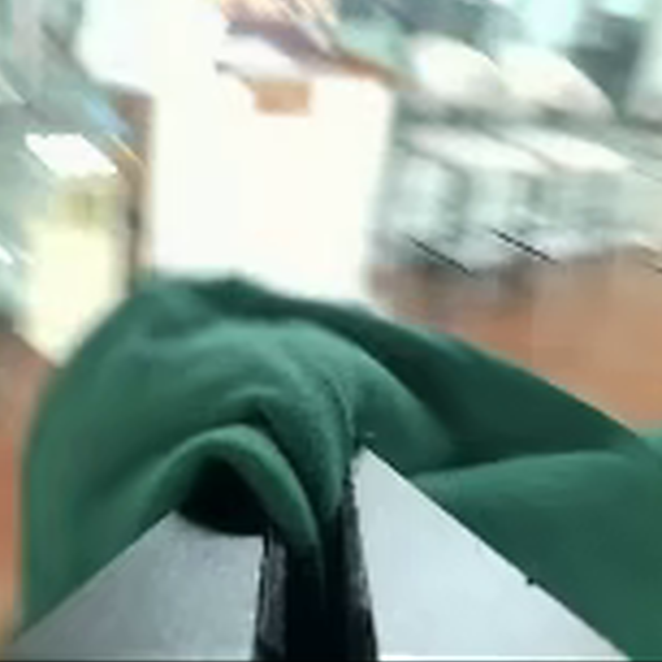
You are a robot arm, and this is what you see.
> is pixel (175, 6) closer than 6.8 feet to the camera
No.
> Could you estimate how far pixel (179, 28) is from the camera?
8.7 feet.
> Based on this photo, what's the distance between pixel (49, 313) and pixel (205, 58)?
2.6 feet.
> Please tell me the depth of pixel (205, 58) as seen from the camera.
8.8 feet.
